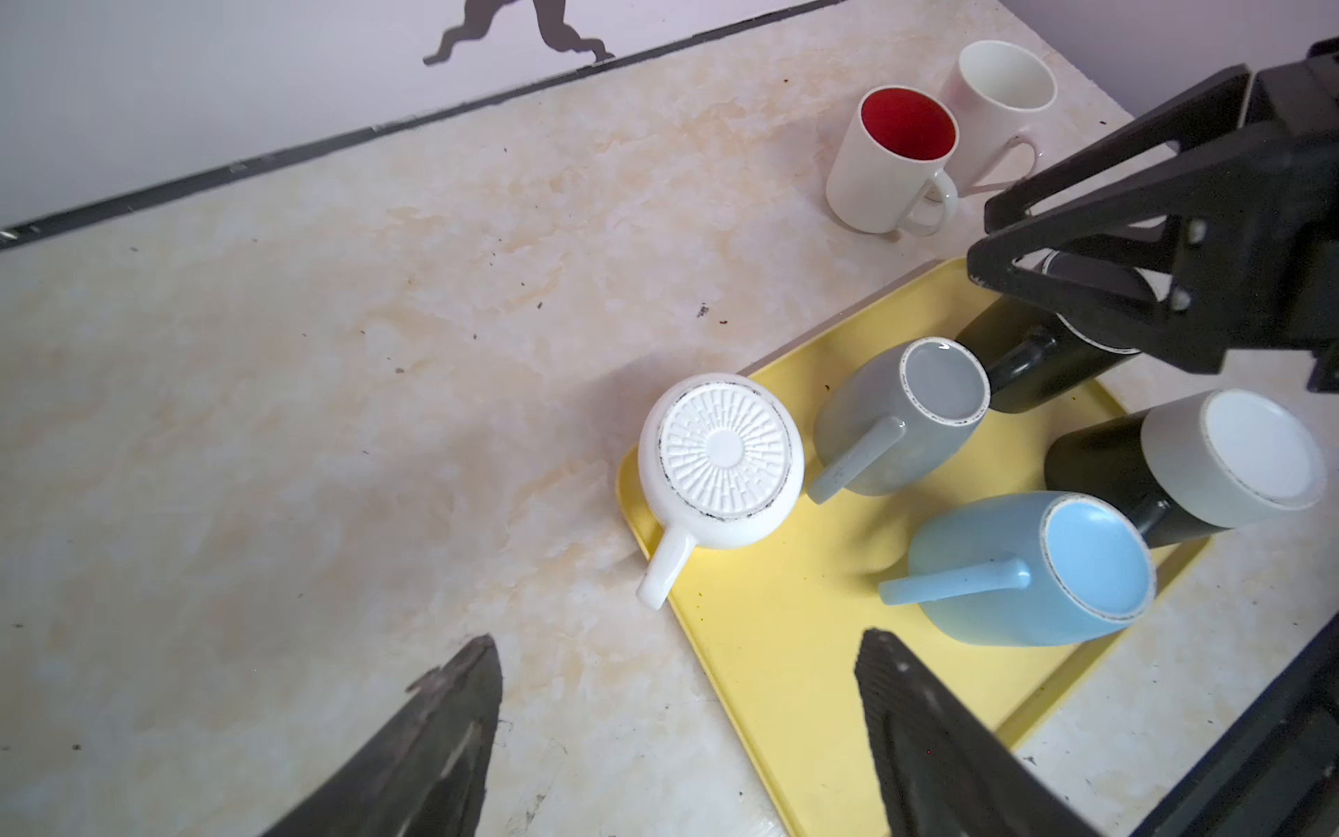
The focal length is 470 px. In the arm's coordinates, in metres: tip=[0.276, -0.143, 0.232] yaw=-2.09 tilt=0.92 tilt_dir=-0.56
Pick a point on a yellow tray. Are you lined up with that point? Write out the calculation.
Yellow tray: pixel (778, 605)
Where the gripper would land if lowered vertically: (655, 648)
Offset right in the image ≈ 0.080 m
Offset up in the image ≈ 0.023 m
Image right, in the arm's axes = (cos(yaw), sin(yaw)) = (cos(-2.09), sin(-2.09)) = (-0.496, -0.868)
Image up, in the arm's axes = (-sin(yaw), cos(yaw)) = (0.868, -0.496)
Move = offset right × image right + offset up × image up = 0.080 × (-0.496, -0.868) + 0.023 × (0.868, -0.496) = (-0.020, -0.081) m
Goal = tip + move = (0.276, -0.143) + (-0.020, -0.081) = (0.256, -0.224) m
Length of the move = √((-0.020)² + (-0.081)²) = 0.083 m
Lined up (within 0.02 m)? 0.083 ≥ 0.02, so no
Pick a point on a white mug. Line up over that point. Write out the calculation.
White mug: pixel (872, 178)
Where the gripper would land if lowered vertically: (655, 648)
Offset right in the image ≈ 0.174 m
Offset up in the image ≈ 0.329 m
Image right, in the arm's axes = (cos(yaw), sin(yaw)) = (cos(-2.09), sin(-2.09)) = (-0.496, -0.868)
Image up, in the arm's axes = (-sin(yaw), cos(yaw)) = (0.868, -0.496)
Move = offset right × image right + offset up × image up = 0.174 × (-0.496, -0.868) + 0.329 × (0.868, -0.496) = (0.199, -0.314) m
Goal = tip + move = (0.276, -0.143) + (0.199, -0.314) = (0.475, -0.457) m
Length of the move = √(0.199² + (-0.314)²) = 0.372 m
Already lined up (within 0.02 m)? 0.372 ≥ 0.02, so no
